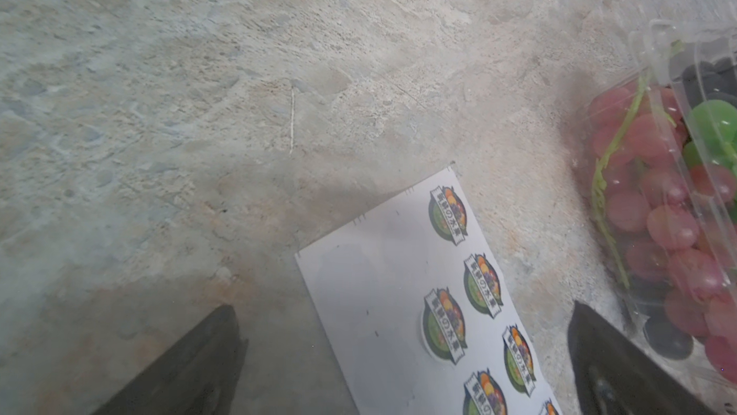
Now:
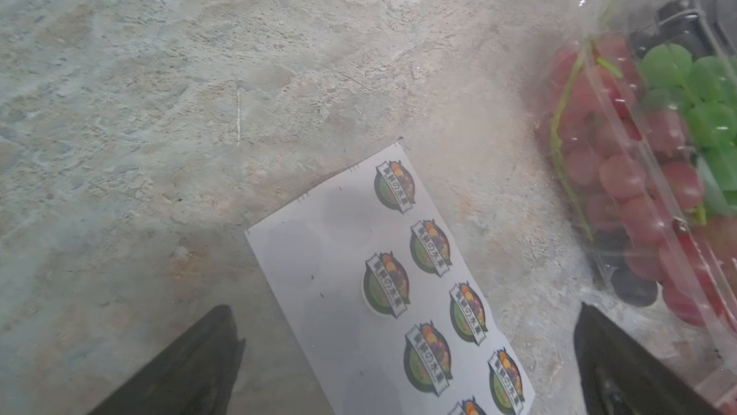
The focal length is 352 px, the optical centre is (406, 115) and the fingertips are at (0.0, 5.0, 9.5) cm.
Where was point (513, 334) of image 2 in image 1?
[556, 384]
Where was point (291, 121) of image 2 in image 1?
[346, 132]
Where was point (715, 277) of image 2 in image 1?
out of view
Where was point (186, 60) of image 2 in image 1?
[238, 48]
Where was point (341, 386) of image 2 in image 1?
out of view
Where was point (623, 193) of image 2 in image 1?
[675, 244]
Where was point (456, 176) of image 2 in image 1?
[503, 208]
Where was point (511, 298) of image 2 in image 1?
[554, 344]
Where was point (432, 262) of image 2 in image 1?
[485, 301]
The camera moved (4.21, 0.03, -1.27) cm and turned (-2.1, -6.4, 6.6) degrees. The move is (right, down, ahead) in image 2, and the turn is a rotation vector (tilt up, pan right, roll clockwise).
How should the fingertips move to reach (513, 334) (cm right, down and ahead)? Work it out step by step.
Match in image 1: (556, 384)
Lens distortion: small
Corrected for the turn = (556, 384) rotated by (2.1, 6.4, -6.6) degrees = (631, 358)
Shift in x = 631 − 513 = 118 px
Pixels from centre = 631 − 406 = 225 px
Depth = (focal length × move right − pixels from centre × move ahead) ÷ shift = (352 × 4.21 − 225 × (-1.27)) ÷ 118 = (1481.92 − (-285.75)) ÷ 118 = 1767.67 ÷ 118 = 15.0 cm
Right of the camera ≈ 4.6 cm
Down from the camera ≈ 8.8 cm
Offset = (right, down, depth) − fingertips = (4.6, 8.8, 15.0) − (0.0, 5.0, 9.5) = (4.6, 3.8, 5.5) cm
Is that point where the fingertips would close? no
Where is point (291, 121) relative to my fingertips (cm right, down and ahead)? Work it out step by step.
Match in image 1: (346, 132)
Lens distortion: small
Corrected for the turn = (346, 132) rotated by (2.1, 6.4, -6.6) degrees = (387, 123)
Shift in x = 387 − 291 = 96 px
Pixels from centre = 387 − 406 = -19 px
Depth = (focal length × move right − pixels from centre × move ahead) ÷ shift = (352 × 4.21 − (-19) × (-1.27)) ÷ 96 = (1481.92 − 24.13) ÷ 96 = 1457.79 ÷ 96 = 15.2 cm
Right of the camera = (x − centre x) × depth ÷ focal length = (291 − 406) × 15.2 ÷ 352 = -5.0 cm
Down from the camera = (y − centre y) × depth ÷ focal length = (121 − 115) × 15.2 ÷ 352 = 0.3 cm
Offset = (right, down, depth) − fingertips = (-5.0, 0.3, 15.2) − (0.0, 5.0, 9.5) = (-5.0, -4.7, 5.7) cm
Is that point where the fingertips would close? no
